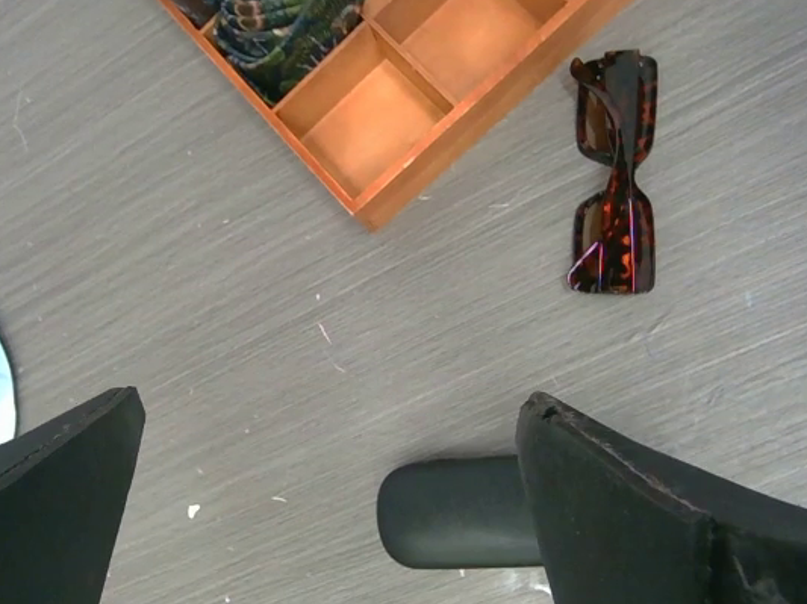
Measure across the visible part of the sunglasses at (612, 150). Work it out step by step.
Actual size ≈ 14.2 cm
Opposite edges: (610, 292), (614, 52)
Apparent size = sqrt((614 - 610)^2 + (292 - 52)^2) = 240 px
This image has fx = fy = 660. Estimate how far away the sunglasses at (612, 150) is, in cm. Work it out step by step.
Depth = focal length * actual size / apparent size = 660 * 14.2 / 240 = 39.0 cm
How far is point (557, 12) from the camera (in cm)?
36.8
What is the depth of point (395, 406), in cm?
41.6
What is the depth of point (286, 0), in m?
0.389
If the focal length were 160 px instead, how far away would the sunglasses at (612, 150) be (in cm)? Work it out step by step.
Depth = focal length * actual size / apparent size = 160 * 14.2 / 240 = 9.5 cm
